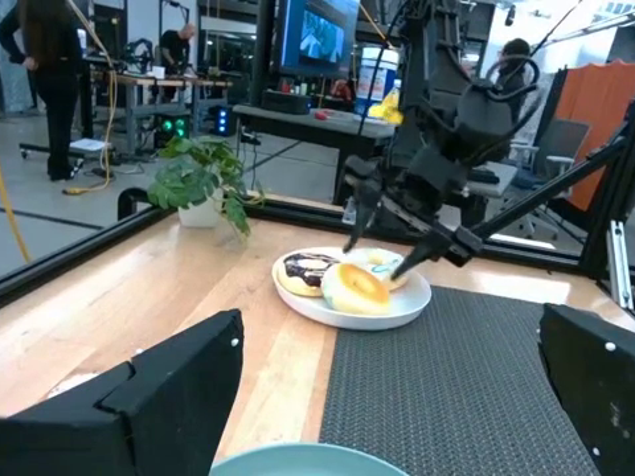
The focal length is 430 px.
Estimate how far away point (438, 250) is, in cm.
47.9
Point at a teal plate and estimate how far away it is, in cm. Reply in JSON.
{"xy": [296, 454], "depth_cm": 28.0}
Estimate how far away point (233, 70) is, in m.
4.725
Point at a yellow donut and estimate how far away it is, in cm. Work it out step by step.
Pixel: (355, 292)
Edges: (321, 283), (389, 295)
Span in pixels = √((389 - 321)² + (295 - 283)²) = 69 px
Physical span ≈ 7.8 cm
Distance from the camera = focal length × physical span / span in pixels = 430 × 7.8 / 69 = 48.6 cm
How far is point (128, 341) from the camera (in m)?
0.387
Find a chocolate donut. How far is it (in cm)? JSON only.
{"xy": [302, 269], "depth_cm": 51.5}
